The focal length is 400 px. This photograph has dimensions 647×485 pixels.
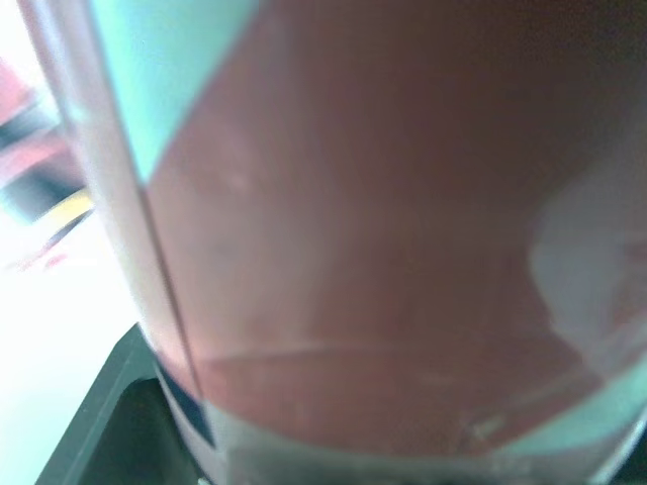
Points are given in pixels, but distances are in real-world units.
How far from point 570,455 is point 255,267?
71mm

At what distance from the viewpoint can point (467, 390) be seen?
0.072 metres

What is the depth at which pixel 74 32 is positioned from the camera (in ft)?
0.220

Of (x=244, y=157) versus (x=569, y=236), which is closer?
(x=244, y=157)

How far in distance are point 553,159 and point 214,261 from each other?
0.191 feet

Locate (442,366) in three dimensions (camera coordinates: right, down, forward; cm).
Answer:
(2.1, 2.2, 6.9)

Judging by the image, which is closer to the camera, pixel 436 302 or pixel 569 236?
pixel 436 302

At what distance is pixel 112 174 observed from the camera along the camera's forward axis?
0.239 feet

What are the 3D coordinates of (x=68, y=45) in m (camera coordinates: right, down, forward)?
(-0.045, -0.035, 0.069)

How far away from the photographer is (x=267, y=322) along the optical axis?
0.231 ft

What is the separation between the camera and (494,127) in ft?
0.195

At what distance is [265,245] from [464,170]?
33 mm

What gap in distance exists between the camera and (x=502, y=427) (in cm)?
7.5

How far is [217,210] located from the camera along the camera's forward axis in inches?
2.57

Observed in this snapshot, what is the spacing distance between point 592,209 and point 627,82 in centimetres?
2.1

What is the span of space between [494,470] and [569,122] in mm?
66

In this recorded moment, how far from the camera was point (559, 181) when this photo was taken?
0.065 metres

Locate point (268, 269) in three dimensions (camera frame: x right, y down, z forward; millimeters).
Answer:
(-9, 4, 66)

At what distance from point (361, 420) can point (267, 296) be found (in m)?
0.028

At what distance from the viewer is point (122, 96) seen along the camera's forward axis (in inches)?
2.61
